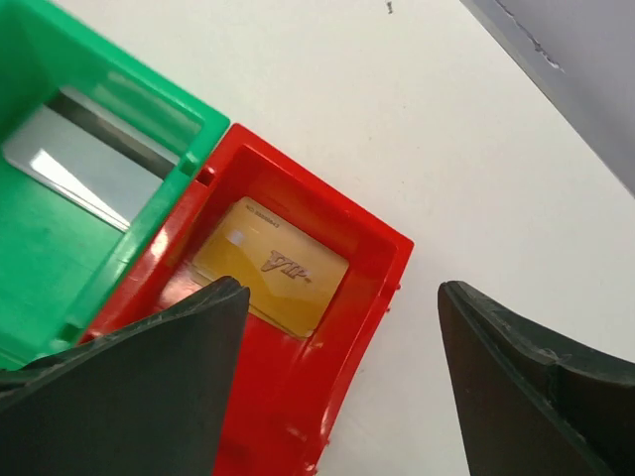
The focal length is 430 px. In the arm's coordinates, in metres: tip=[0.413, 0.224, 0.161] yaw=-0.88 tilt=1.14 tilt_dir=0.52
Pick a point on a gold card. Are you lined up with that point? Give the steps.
Gold card: at (257, 250)
Where the gripper would land if lowered straight down: (270, 311)
Offset right in the picture ≈ -0.011 m
Offset up in the picture ≈ 0.039 m
Picture right, in the arm's axes = (cos(yaw), sin(yaw)) = (cos(-0.88), sin(-0.88)) = (0.637, -0.771)
Picture up, in the arm's axes = (-sin(yaw), cos(yaw)) = (0.771, 0.637)
Move = offset right × picture right + offset up × picture up = -0.011 × (0.637, -0.771) + 0.039 × (0.771, 0.637) = (0.023, 0.033) m
Target = tip + move = (0.413, 0.224) + (0.023, 0.033) = (0.436, 0.257) m
Length of the move = √(0.023² + 0.033²) = 0.040 m
Lined up (within 0.02 m)? 0.040 ≥ 0.02, so no
